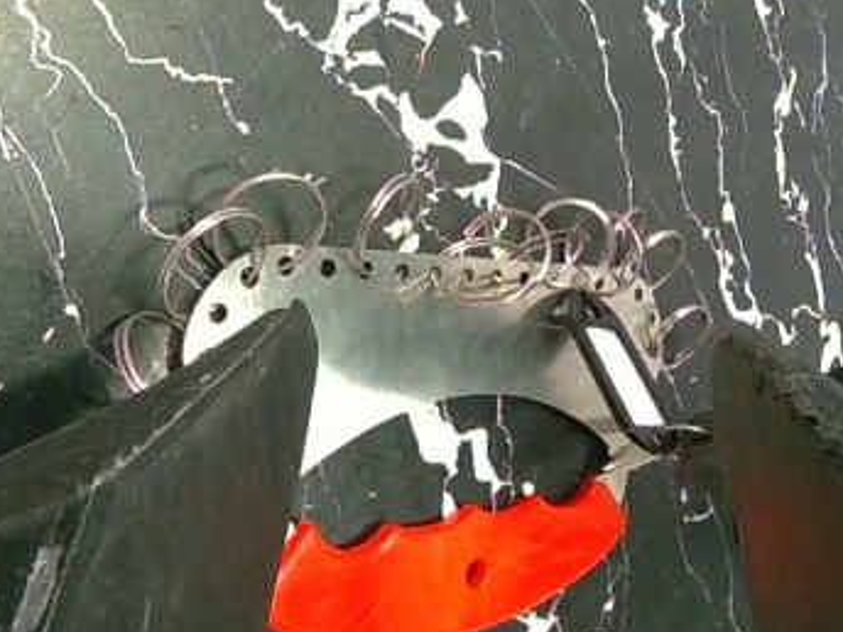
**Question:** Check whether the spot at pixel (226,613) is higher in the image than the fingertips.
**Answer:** no

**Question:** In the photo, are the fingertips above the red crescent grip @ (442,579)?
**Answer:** yes

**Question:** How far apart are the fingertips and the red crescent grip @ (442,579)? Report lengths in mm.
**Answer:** 97

